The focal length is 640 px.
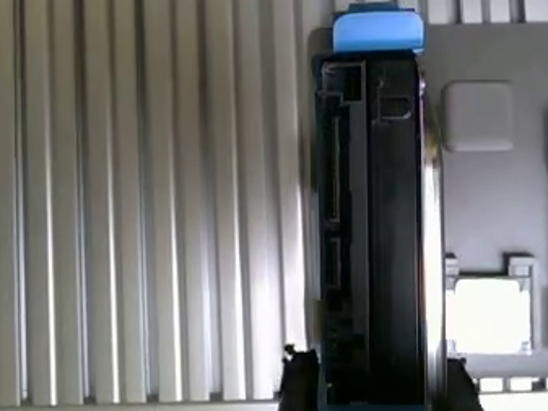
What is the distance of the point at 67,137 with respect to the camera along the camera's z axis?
0.413 metres

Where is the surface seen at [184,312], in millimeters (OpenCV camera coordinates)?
(-55, 66, 412)

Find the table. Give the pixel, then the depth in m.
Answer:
(47, 67), 0.412 m

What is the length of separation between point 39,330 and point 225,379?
121 millimetres

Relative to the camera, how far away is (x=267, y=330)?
15.99 inches

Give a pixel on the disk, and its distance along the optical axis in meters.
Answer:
(373, 213), 0.118 meters

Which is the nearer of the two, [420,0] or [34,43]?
[420,0]

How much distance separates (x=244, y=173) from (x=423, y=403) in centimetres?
29.5

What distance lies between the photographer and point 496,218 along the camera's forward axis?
0.378 meters

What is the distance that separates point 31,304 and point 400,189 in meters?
0.356

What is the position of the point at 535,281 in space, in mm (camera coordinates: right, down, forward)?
(153, 45, 368)

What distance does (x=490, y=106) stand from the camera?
0.802 ft

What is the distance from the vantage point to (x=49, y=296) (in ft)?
1.376

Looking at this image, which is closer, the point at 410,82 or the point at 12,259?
the point at 410,82

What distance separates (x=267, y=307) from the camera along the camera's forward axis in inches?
15.95

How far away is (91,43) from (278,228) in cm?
16.8

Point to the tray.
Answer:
(535, 67)

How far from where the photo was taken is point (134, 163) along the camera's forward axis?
40.9cm

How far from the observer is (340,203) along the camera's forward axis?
0.395ft
